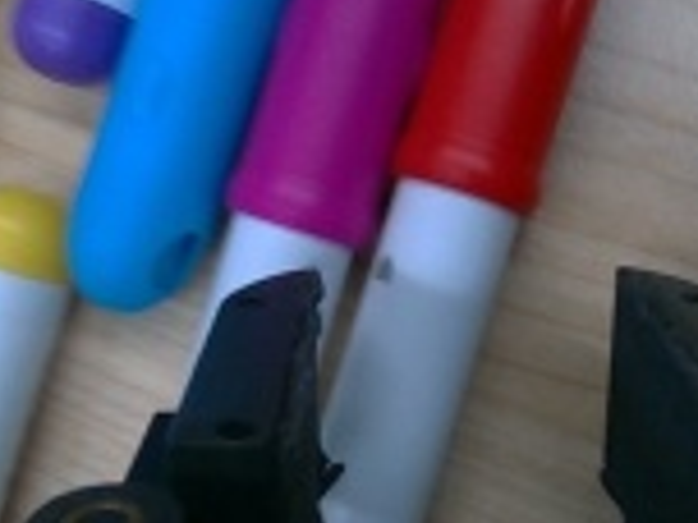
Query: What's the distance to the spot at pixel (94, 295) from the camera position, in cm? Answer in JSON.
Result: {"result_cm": 12}
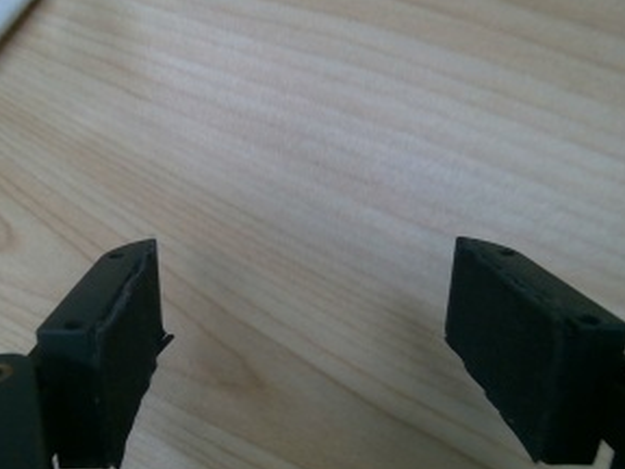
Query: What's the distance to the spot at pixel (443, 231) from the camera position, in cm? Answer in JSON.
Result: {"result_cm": 13}
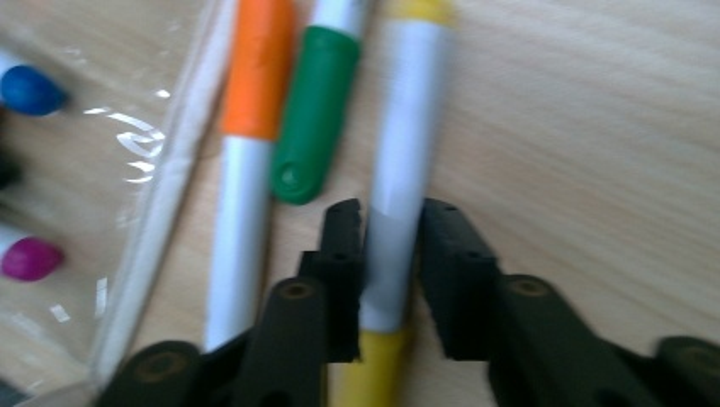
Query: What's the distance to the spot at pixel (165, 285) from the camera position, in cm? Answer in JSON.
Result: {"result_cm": 13}
